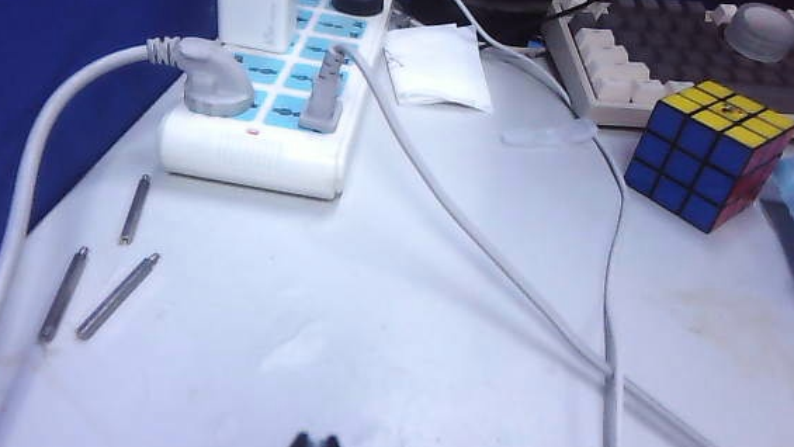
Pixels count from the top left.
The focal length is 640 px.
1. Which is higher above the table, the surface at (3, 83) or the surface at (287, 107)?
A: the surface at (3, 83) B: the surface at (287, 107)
A
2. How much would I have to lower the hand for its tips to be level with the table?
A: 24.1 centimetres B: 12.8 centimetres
B
